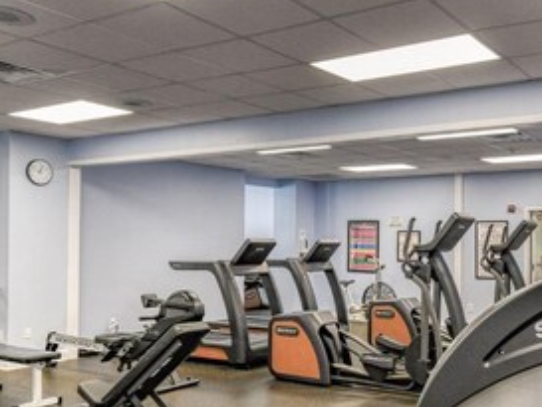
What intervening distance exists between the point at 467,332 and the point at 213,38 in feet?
10.5

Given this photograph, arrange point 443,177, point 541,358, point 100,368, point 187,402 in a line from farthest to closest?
1. point 443,177
2. point 100,368
3. point 187,402
4. point 541,358

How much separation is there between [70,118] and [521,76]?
14.7 feet

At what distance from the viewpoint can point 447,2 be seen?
3332 millimetres

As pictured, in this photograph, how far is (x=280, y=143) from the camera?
6242mm

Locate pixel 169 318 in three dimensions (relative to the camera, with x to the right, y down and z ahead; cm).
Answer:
(-63, 76, 429)

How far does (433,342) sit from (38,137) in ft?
16.8

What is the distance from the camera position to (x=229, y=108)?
6122mm

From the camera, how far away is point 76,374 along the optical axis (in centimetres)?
723

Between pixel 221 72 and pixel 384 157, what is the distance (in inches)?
164

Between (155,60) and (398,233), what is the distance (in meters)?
7.24

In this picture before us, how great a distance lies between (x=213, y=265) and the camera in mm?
6755

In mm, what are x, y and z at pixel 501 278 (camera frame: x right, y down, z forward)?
(2019, 660, 5307)

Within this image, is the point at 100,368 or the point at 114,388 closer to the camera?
the point at 114,388

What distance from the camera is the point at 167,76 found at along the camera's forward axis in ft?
16.8

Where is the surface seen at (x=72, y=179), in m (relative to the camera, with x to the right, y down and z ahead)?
(-2.33, -0.26, 8.28)

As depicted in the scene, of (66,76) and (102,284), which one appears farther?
(102,284)

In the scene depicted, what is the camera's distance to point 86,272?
8416 mm

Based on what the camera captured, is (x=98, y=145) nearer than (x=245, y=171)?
Yes

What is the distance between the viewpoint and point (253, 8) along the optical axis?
3.58m

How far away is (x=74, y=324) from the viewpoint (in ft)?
26.7

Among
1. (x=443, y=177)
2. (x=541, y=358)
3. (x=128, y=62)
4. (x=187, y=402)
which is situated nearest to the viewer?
(x=541, y=358)

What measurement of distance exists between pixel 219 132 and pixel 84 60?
7.10 feet
